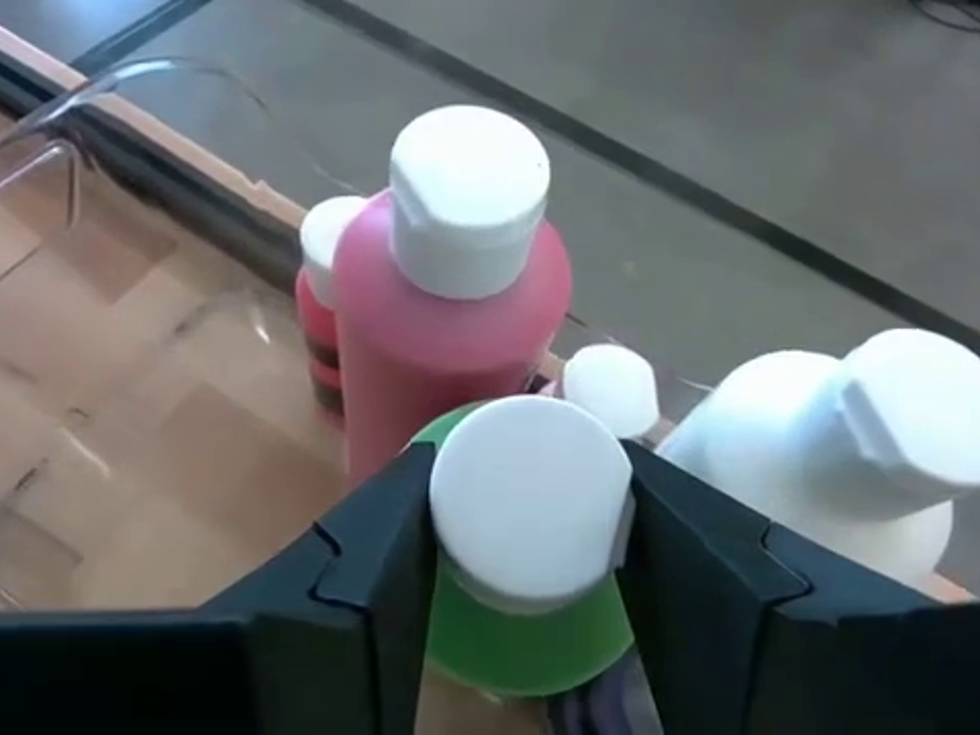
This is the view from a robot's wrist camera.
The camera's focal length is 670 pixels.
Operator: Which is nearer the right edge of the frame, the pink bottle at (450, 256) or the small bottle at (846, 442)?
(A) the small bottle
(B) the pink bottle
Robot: A
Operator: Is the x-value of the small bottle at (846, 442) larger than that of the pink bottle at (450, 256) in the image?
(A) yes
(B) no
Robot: A
